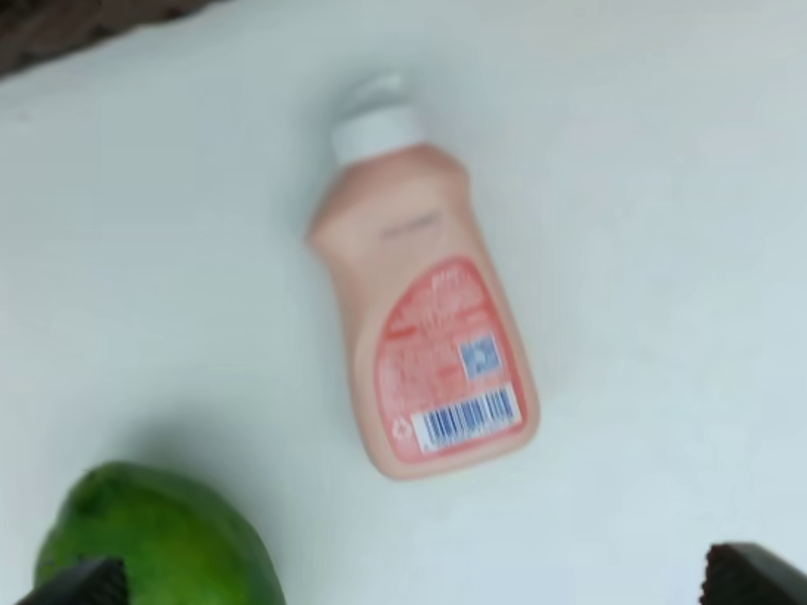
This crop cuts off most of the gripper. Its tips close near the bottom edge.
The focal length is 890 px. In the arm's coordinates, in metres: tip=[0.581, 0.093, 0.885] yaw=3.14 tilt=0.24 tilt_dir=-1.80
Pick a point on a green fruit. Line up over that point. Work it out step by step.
Green fruit: pixel (205, 595)
Spot straight below the gripper: (376, 389)
Error right in the picture ≈ -0.046 m
Error up in the picture ≈ -0.048 m
Picture right, in the arm's axes = (cos(yaw), sin(yaw)) = (cos(3.14), sin(3.14)) = (-1.000, 0.002)
Picture up, in the arm's axes = (-sin(yaw), cos(yaw)) = (-0.002, -1.000)
Move = error right * picture right + error up * picture up = -0.046 * (-1.000, 0.002) + (-0.048) * (-0.002, -1.000) = (0.046, 0.048) m
Goal = tip + move = (0.581, 0.093) + (0.046, 0.048) = (0.627, 0.141) m
Distance to move = sqrt(0.046^2 + 0.048^2) = 0.066 m
Lined up to begin with (within 0.02 m)? 0.066 >= 0.02, so no
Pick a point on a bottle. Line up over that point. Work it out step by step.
Bottle: pixel (445, 398)
Spot straight below the gripper: (376, 389)
Error right in the picture ≈ 0.019 m
Error up in the picture ≈ -0.002 m
Picture right, in the arm's axes = (cos(yaw), sin(yaw)) = (cos(3.14), sin(3.14)) = (-1.000, 0.002)
Picture up, in the arm's axes = (-sin(yaw), cos(yaw)) = (-0.002, -1.000)
Move = error right * picture right + error up * picture up = 0.019 * (-1.000, 0.002) + (-0.002) * (-0.002, -1.000) = (-0.019, 0.002) m
Goal = tip + move = (0.581, 0.093) + (-0.019, 0.002) = (0.562, 0.095) m
Distance to move = sqrt((-0.019)^2 + 0.002^2) = 0.019 m
Lined up to begin with (within 0.02 m)? 0.019 < 0.02, so yes
